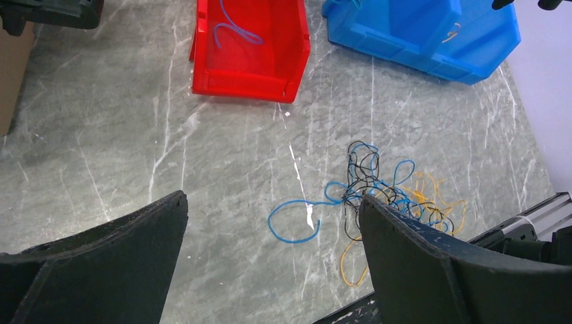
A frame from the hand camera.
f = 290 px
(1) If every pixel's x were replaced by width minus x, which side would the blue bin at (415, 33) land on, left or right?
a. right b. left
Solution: b
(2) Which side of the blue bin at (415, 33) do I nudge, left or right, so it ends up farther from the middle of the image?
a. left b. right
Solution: a
